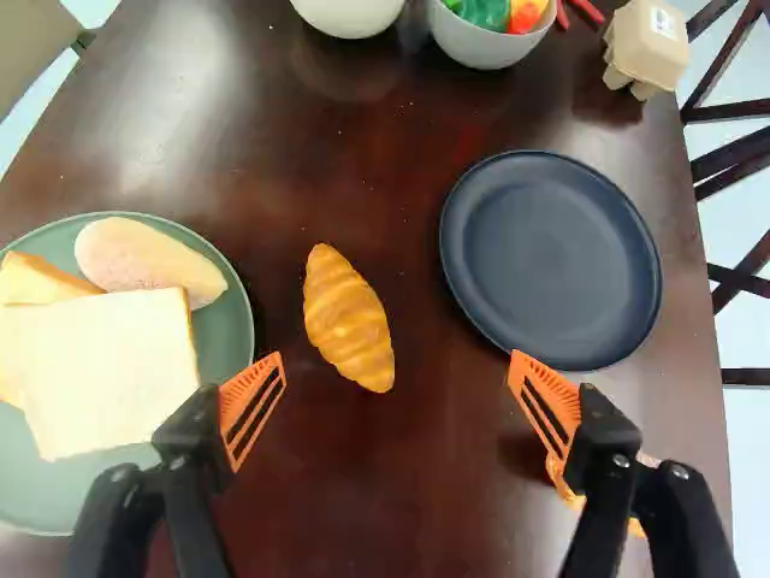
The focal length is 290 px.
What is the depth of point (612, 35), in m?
0.396
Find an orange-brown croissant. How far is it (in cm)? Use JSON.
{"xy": [347, 318], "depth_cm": 23.2}
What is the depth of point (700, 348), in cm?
32.1
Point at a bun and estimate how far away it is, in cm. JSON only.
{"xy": [148, 260], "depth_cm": 20.8}
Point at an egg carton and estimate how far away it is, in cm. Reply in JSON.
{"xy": [646, 49], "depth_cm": 35.9}
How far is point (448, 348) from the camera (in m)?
0.283
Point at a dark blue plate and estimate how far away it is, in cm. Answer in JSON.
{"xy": [550, 258], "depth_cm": 32.1}
